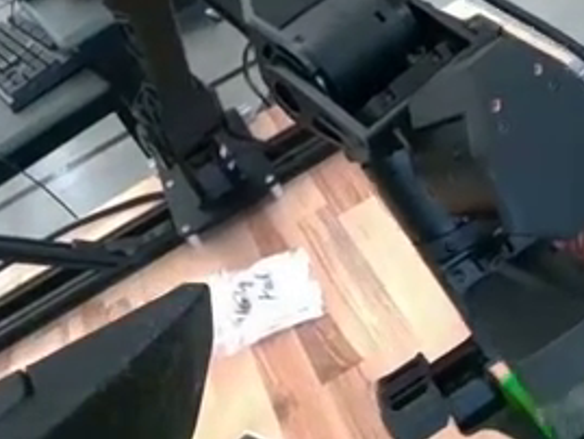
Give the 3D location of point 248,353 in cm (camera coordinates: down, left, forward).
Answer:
(11.9, 3.7, 64.1)

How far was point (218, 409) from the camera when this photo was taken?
0.61m

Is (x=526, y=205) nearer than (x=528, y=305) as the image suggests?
Yes

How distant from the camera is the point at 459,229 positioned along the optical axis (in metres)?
0.32

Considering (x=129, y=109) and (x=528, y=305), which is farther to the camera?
(x=129, y=109)

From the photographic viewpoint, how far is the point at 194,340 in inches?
3.91

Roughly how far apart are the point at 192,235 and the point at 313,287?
186 mm

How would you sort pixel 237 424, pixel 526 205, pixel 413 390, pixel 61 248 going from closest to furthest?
pixel 526 205
pixel 413 390
pixel 237 424
pixel 61 248

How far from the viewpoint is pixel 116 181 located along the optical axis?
2.67 m

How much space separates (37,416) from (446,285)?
28.6 cm

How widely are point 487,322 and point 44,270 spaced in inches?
26.27

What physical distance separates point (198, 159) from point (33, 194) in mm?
2240

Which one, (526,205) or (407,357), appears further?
(407,357)

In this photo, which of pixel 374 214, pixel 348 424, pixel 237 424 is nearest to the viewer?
pixel 348 424

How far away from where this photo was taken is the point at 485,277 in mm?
321

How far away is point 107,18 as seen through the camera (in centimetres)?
112.4

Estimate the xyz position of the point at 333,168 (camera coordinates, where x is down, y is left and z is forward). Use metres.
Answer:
(-0.058, -0.048, 0.792)

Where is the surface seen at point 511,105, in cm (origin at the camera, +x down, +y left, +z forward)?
(-4.2, -8.1, 25.0)

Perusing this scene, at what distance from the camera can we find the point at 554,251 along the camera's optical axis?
30.8cm

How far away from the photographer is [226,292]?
27.64 inches

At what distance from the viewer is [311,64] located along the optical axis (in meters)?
0.31

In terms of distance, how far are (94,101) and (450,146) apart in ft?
3.08

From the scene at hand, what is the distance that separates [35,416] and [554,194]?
223mm
